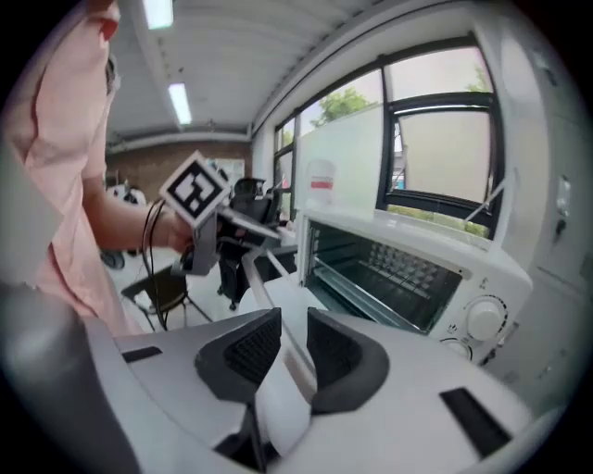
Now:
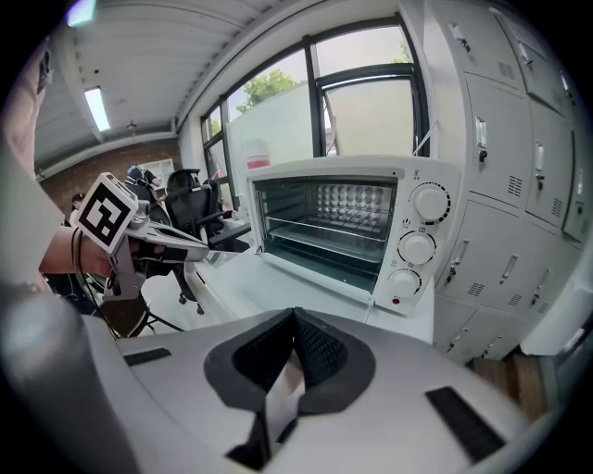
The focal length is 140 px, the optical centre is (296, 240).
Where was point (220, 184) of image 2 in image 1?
[283, 193]
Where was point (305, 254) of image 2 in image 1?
[343, 301]
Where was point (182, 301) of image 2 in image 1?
[220, 294]
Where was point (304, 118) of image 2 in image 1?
[373, 144]
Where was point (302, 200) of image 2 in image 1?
[356, 240]
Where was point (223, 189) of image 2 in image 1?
[285, 198]
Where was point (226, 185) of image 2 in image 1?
[288, 195]
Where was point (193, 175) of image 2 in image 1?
[258, 184]
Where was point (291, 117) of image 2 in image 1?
[360, 140]
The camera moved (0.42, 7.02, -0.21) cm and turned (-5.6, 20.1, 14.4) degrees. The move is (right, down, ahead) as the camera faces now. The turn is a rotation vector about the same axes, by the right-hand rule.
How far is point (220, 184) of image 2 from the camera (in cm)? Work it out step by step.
Match in image 1: (283, 193)
Lens distortion: too large to triangulate
Estimated depth ≈ 245.7 cm
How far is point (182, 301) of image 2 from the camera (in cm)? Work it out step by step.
Match in image 1: (220, 294)
Lens distortion: too large to triangulate
Estimated depth ≈ 106.3 cm
